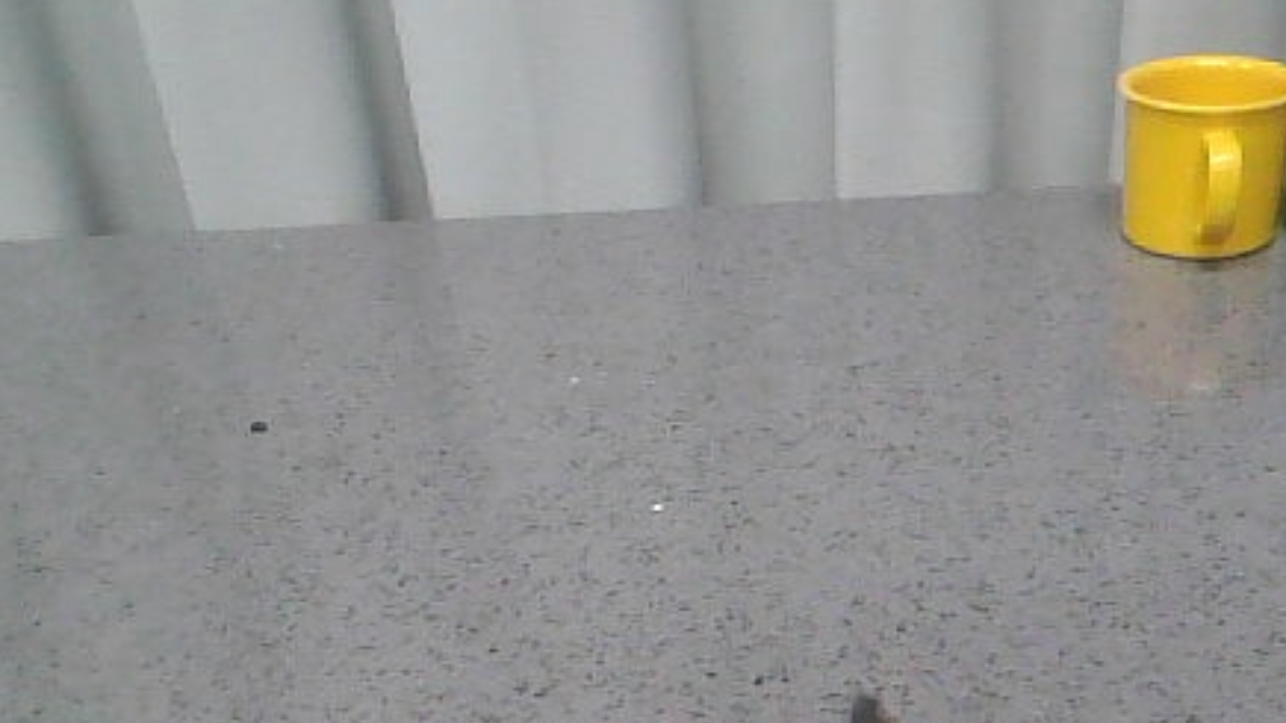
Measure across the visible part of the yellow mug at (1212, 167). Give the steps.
Actual size ≈ 9.2 cm
Endpoints: (1212, 57), (1212, 258)
Size in the image = 258 - 57 = 201 px
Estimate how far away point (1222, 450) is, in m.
0.48
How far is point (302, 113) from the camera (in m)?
0.68
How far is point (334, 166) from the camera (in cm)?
69.4
